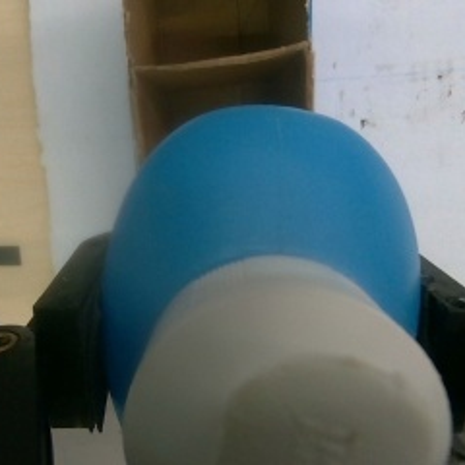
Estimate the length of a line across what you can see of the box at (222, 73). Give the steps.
Physical span ≈ 9.6 cm
Endpoints: (129, 81), (311, 66)
Span in pixels = √((311 − 129)² + (81 − 66)²) = 183 px
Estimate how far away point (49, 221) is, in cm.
41.7
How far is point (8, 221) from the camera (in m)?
0.420
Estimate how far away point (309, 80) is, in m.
0.221
